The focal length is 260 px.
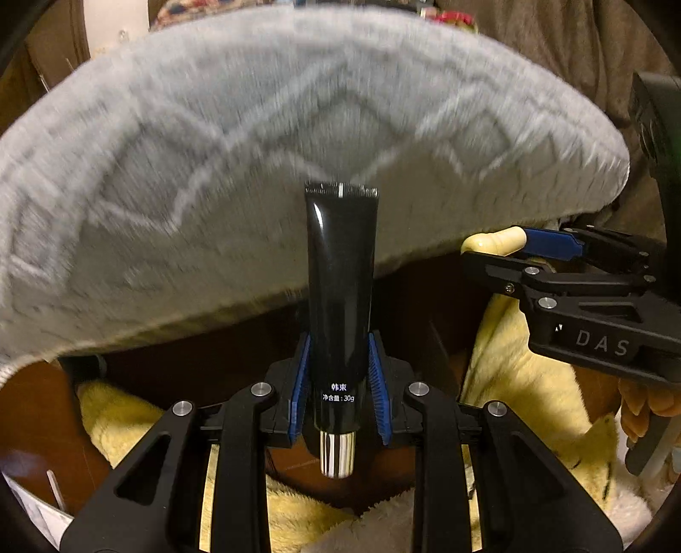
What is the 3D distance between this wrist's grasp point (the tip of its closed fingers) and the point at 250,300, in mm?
93

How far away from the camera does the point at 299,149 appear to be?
4.48 inches

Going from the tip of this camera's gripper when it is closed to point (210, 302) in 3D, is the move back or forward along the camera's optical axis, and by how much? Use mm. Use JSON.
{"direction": "forward", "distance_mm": 40}

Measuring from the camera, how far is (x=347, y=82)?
103mm

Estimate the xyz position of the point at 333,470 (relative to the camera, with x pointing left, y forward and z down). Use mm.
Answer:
(3, 100, 93)

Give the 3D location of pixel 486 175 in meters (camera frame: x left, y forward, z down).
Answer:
(-0.108, 0.164, -0.074)

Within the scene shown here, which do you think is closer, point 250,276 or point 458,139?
point 458,139

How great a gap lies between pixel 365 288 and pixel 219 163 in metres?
0.086

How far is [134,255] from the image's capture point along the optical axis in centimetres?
10.9

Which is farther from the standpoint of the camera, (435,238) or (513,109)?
(435,238)

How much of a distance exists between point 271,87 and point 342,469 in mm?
182

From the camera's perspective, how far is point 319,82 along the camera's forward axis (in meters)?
0.100

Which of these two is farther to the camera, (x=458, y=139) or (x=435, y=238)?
(x=435, y=238)

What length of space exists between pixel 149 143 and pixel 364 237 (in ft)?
0.355

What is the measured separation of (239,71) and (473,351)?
54.4cm

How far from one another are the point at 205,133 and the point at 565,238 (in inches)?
7.96

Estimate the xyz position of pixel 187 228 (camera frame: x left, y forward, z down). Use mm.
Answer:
(78, 116, -24)

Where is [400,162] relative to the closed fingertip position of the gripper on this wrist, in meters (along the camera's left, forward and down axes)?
(-0.034, 0.006, -0.098)

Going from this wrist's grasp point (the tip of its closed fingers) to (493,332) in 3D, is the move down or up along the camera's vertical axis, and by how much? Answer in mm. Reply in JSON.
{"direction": "down", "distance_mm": 75}

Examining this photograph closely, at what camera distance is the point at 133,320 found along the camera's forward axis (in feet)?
0.462

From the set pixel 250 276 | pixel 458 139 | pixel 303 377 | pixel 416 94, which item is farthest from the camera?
pixel 250 276

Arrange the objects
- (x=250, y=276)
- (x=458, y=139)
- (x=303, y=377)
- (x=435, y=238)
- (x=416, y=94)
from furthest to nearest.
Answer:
(x=435, y=238)
(x=250, y=276)
(x=458, y=139)
(x=416, y=94)
(x=303, y=377)

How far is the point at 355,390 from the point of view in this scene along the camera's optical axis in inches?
3.93

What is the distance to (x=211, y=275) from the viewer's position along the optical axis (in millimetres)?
148

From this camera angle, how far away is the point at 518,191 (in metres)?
0.197

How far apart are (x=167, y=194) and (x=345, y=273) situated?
0.301 feet

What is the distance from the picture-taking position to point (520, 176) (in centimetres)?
17.7
